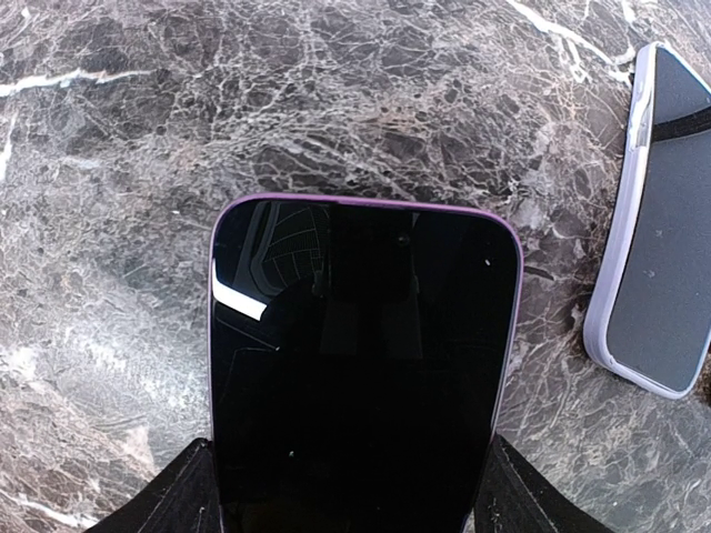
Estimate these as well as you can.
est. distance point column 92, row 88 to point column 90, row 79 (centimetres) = 0.4
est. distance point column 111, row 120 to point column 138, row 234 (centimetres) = 4.2
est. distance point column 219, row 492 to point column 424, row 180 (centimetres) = 11.6
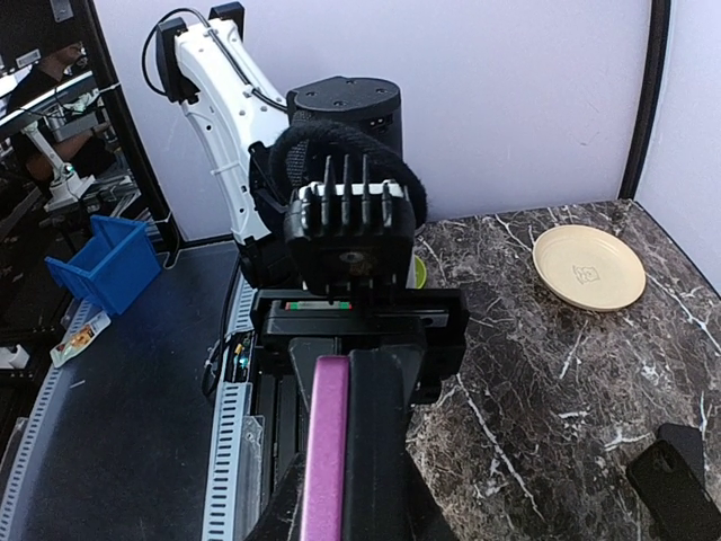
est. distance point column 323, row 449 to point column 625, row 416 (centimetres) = 48.3
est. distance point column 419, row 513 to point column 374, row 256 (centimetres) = 6.8
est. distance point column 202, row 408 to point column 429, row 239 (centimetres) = 46.0
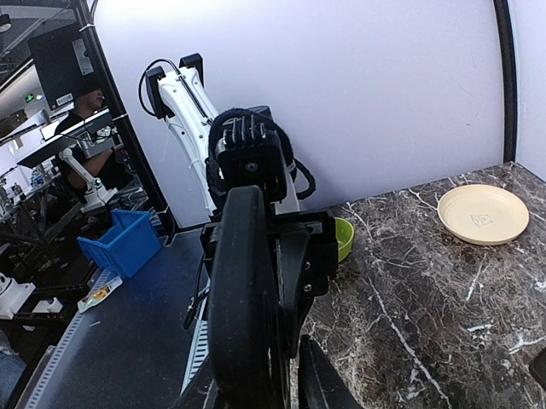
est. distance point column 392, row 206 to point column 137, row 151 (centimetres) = 63.5
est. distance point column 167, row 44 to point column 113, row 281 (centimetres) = 59.0
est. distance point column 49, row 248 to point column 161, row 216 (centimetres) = 332.1
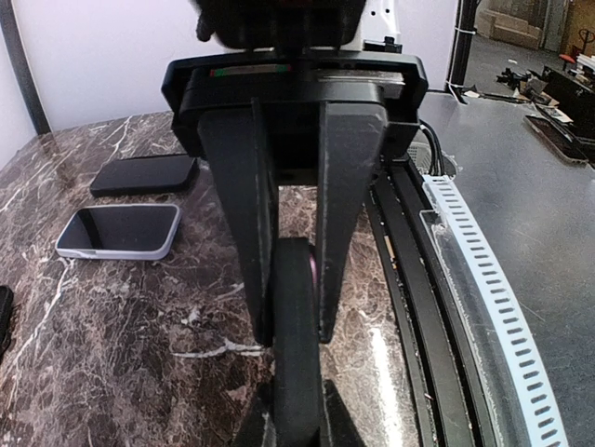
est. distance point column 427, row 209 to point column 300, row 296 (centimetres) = 29.4
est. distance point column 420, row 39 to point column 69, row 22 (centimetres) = 76.5
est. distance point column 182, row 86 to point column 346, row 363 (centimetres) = 20.9
